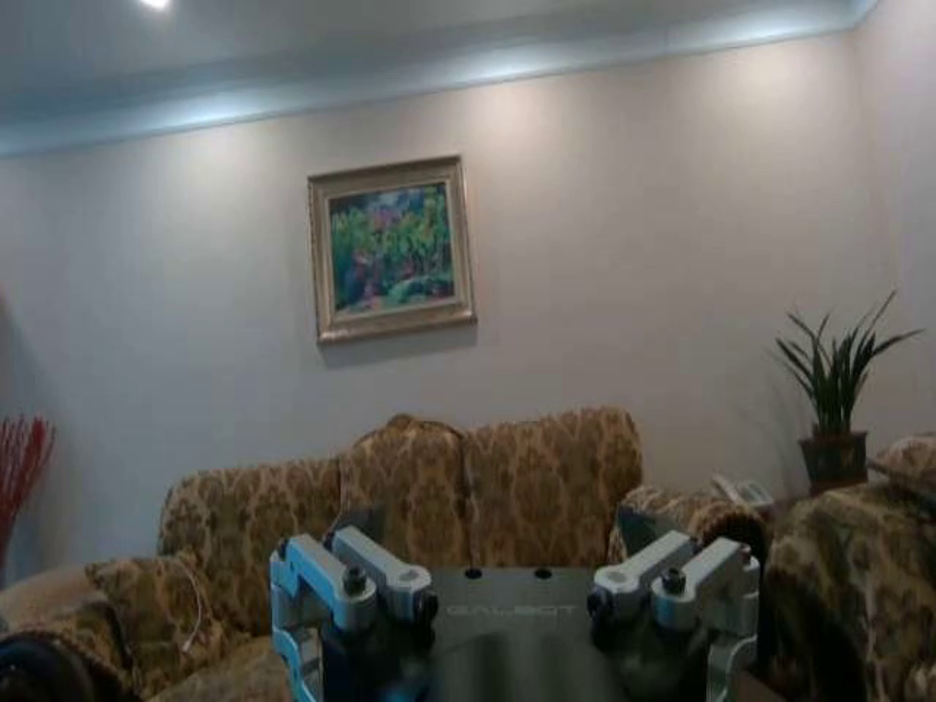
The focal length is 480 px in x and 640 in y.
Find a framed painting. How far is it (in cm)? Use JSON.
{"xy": [392, 246], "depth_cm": 237.5}
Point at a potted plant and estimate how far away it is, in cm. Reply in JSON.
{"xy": [837, 397], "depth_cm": 207.6}
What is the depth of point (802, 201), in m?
2.422
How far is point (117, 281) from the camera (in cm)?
234.3
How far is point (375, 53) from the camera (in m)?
2.444
